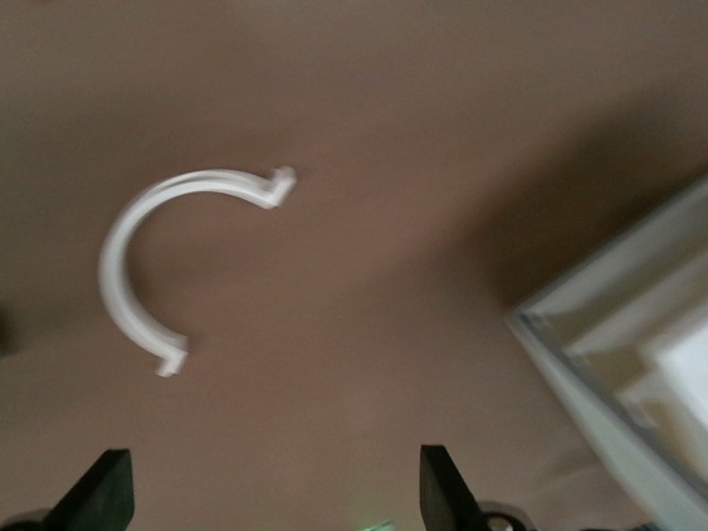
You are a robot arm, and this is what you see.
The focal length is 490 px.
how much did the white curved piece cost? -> can't tell from the photo
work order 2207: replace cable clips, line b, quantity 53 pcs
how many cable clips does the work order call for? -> 53 pcs
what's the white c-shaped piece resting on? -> it's lying on a plain brownish surface.
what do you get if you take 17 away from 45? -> 45 minus 17 is 28.
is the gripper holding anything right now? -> no, nothing
How far above or below the gripper's pointing line does the curved strip at [116, 268] sit in the in-hand camera? -> Up by 4.7 centimeters
